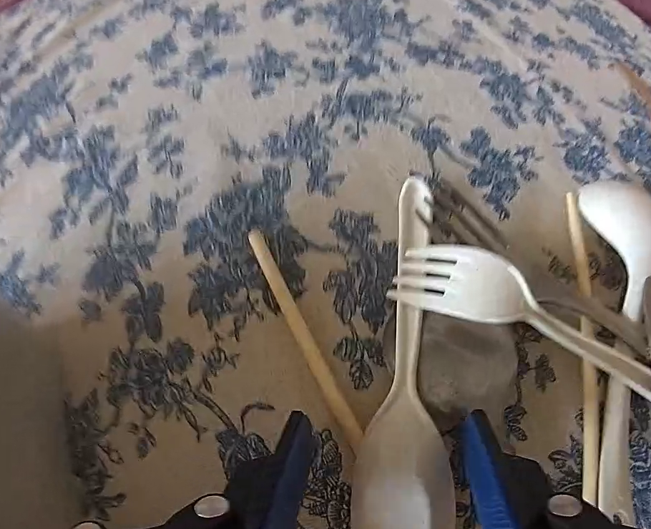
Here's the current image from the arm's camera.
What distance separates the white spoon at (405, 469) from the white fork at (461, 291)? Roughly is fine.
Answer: Approx. 0.06m
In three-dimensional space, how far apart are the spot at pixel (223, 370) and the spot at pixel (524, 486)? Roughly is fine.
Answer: Approx. 0.10m
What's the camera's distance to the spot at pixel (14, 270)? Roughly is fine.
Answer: Approx. 0.17m
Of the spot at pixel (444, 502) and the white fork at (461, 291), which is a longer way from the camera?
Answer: The white fork at (461, 291)
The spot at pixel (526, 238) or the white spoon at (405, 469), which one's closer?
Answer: The white spoon at (405, 469)
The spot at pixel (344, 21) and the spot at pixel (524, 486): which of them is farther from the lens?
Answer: The spot at pixel (344, 21)
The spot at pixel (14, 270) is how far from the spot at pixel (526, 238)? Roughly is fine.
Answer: Approx. 0.23m
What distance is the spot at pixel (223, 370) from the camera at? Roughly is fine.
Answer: Approx. 0.14m
